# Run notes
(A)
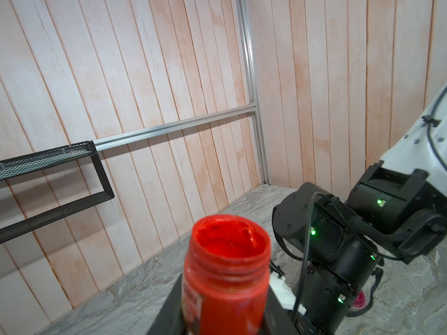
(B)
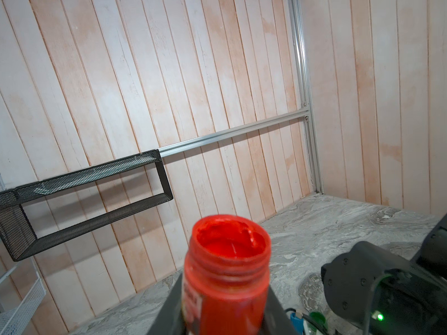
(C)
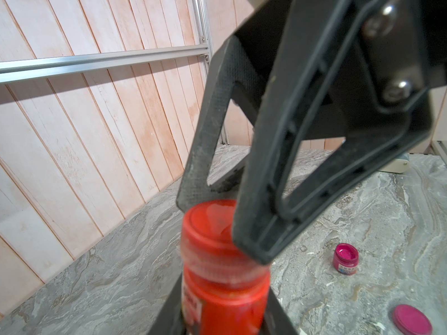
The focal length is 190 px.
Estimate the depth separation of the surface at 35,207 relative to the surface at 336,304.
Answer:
My estimate is 11.9 cm.
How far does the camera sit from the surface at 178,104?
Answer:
Its depth is about 66.4 cm.
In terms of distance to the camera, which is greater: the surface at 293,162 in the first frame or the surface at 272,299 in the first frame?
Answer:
The surface at 293,162 in the first frame is the more distant one.
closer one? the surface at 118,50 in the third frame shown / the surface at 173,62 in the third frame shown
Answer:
The surface at 118,50 in the third frame shown is nearer.
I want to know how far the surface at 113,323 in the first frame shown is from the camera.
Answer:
41.9 cm from the camera.
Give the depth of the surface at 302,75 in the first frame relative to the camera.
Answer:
72.8 cm, roughly.
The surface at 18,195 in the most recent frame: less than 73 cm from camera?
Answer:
yes
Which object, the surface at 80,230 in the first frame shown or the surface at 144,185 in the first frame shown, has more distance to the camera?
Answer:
The surface at 144,185 in the first frame shown is the farther one.
